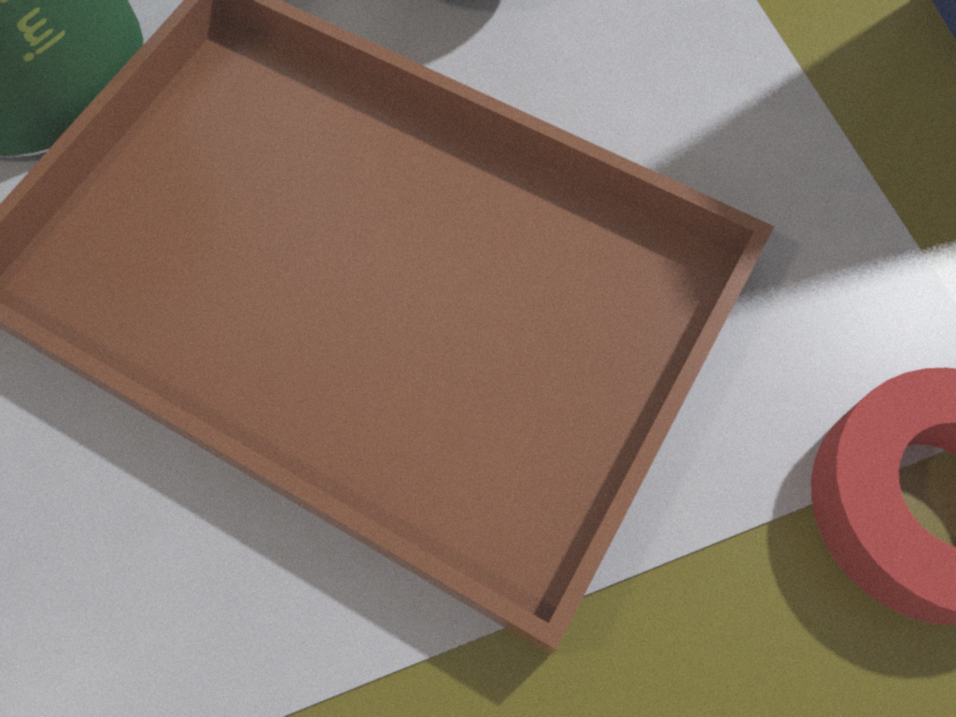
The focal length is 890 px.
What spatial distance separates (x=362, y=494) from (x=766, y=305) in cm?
12.6

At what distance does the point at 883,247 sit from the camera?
263 mm

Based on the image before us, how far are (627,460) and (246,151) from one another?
0.149 meters

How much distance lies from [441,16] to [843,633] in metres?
0.224

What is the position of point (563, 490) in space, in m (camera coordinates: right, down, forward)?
(0.022, 0.035, 0.233)

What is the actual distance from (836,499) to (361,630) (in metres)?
0.122

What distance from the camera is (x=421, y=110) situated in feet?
0.920

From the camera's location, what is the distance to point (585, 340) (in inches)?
9.83

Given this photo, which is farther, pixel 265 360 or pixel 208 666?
pixel 265 360

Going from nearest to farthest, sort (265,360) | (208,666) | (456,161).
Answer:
(208,666) < (265,360) < (456,161)

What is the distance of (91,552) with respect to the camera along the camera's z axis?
232 mm

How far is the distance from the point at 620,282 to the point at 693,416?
0.144ft

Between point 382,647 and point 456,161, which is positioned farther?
point 456,161

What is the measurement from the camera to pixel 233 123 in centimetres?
27.9

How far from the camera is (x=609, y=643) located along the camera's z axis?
0.730 ft

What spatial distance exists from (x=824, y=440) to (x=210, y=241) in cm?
18.2

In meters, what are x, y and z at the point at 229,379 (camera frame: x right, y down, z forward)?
(-0.069, 0.006, 0.246)

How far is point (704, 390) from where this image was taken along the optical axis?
0.247m

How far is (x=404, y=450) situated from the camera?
0.238 metres

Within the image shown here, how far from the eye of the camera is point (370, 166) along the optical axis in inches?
10.73

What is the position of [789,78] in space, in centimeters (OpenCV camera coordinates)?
(10.0, -9.0, 28.7)

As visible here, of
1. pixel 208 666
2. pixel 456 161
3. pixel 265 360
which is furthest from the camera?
pixel 456 161
